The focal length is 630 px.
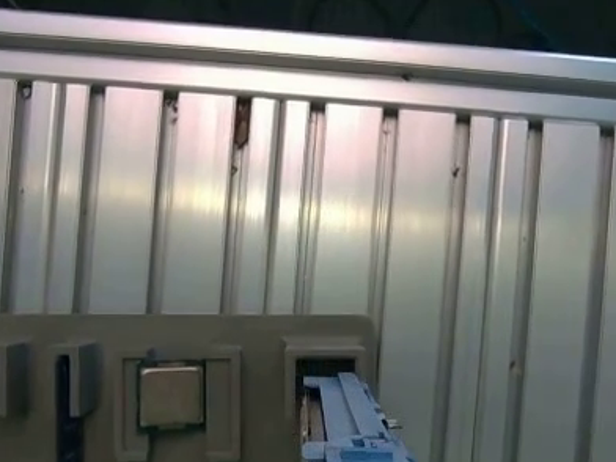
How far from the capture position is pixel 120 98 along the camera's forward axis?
1.137 ft

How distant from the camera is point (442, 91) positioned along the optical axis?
34.6 centimetres

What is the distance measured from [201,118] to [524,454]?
10.00 inches

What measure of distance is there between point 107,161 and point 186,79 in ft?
0.202

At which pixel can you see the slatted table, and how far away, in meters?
(601, 300), 0.338 meters

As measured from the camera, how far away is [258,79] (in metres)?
0.347

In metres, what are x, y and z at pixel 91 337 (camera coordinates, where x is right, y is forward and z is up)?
(-0.114, 0.325, -0.056)

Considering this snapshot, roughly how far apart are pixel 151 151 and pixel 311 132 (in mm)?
88

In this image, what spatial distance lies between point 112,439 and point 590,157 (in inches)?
11.80

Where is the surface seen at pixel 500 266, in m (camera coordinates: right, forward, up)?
(0.105, 0.339, -0.020)

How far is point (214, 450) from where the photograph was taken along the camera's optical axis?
312 millimetres

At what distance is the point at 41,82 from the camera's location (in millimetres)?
348

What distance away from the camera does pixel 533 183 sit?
348 millimetres

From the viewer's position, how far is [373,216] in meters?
0.341

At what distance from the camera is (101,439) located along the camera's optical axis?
1.051ft

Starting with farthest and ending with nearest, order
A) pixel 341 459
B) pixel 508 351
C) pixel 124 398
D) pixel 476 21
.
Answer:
pixel 476 21
pixel 508 351
pixel 124 398
pixel 341 459

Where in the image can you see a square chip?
[172, 398]

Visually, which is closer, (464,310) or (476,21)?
(464,310)

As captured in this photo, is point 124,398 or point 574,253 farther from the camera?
point 574,253
